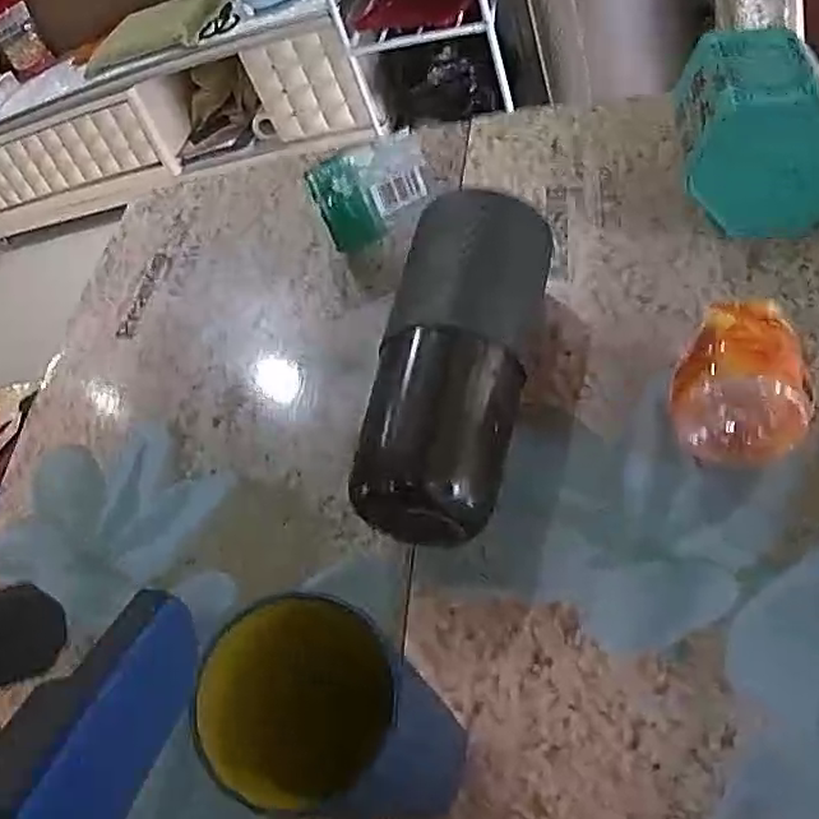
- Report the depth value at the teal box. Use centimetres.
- 41 centimeters
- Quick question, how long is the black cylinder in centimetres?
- 18 centimeters
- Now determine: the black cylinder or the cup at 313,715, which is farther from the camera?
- the black cylinder
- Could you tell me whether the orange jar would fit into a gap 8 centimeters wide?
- yes
